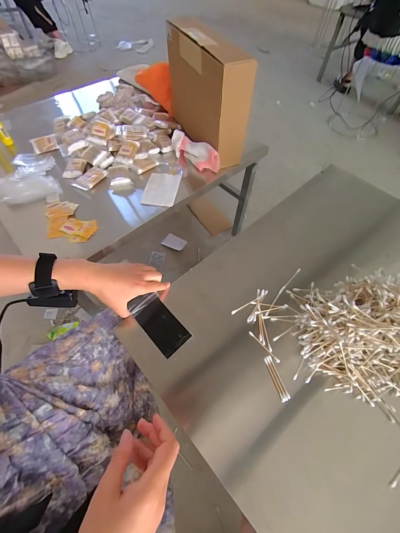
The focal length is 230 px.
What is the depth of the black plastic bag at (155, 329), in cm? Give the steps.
Endpoints: (137, 296), (180, 348)
True size ≈ 12.8 cm
Size in pixels = √((180 - 137)² + (348 - 296)²) = 67 px
Distance = focal length · true size / size in pixels = 230 · 12.8 / 67 = 43.9 cm
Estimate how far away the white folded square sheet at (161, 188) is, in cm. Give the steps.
Endpoints: (141, 204), (181, 175)
True size ≈ 14.0 cm
Size in pixels = √((181 - 141)² + (204 - 175)²) = 49 px
Distance = focal length · true size / size in pixels = 230 · 14.0 / 49 = 65.7 cm
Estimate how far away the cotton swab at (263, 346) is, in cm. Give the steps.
Endpoints: (252, 333), (276, 363)
True size ≈ 7.1 cm
Size in pixels = √((276 - 252)² + (363 - 333)²) = 38 px
Distance = focal length · true size / size in pixels = 230 · 7.1 / 38 = 43.0 cm
